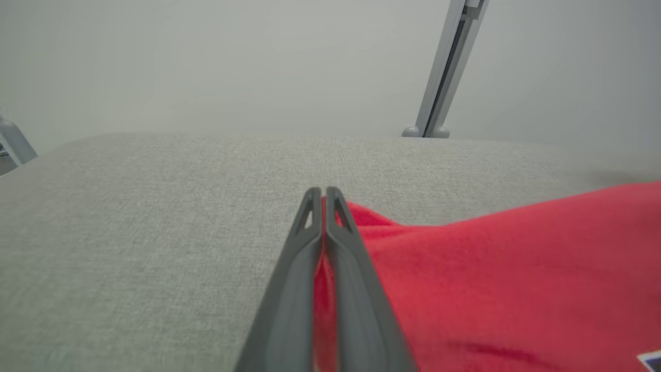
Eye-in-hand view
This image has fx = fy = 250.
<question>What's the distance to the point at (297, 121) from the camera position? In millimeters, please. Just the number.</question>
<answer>588</answer>
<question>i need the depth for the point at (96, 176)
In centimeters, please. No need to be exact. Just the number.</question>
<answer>23</answer>
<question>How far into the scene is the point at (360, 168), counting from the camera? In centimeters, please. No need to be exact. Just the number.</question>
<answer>24</answer>
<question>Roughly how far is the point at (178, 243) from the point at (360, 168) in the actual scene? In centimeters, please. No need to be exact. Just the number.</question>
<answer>16</answer>
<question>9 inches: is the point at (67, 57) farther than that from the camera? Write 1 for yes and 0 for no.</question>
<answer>1</answer>
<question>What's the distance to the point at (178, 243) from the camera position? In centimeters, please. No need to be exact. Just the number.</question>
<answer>17</answer>
